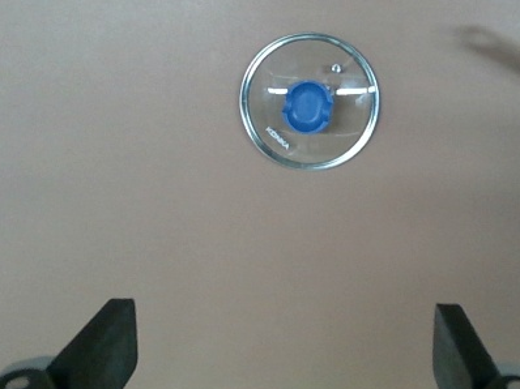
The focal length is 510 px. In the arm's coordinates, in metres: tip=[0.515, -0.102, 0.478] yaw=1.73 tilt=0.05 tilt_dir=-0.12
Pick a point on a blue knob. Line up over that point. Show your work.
Blue knob: pixel (308, 102)
Where the gripper would land: (315, 138)
Error right in the picture ≈ -0.005 m
Error up in the picture ≈ 0.049 m
Picture right, in the arm's axes = (cos(yaw), sin(yaw)) = (cos(1.73), sin(1.73)) = (-0.159, 0.987)
Picture up, in the arm's axes = (-sin(yaw), cos(yaw)) = (-0.987, -0.159)
Move = error right × picture right + error up × picture up = -0.005 × (-0.159, 0.987) + 0.049 × (-0.987, -0.159) = (-0.048, -0.013) m
Goal = tip + move = (0.515, -0.102) + (-0.048, -0.013) = (0.467, -0.115) m
Distance to move = √((-0.048)² + (-0.013)²) = 0.050 m
Lined up before the move (within 0.02 m)? 0.050 ≥ 0.02, so no
